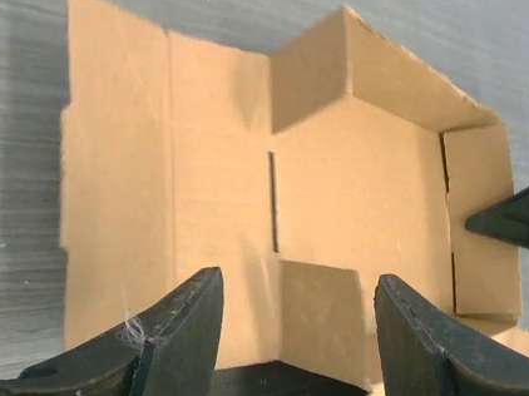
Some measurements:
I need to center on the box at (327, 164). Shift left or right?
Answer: right
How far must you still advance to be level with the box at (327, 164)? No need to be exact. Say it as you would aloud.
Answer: one hundred eighty-five millimetres
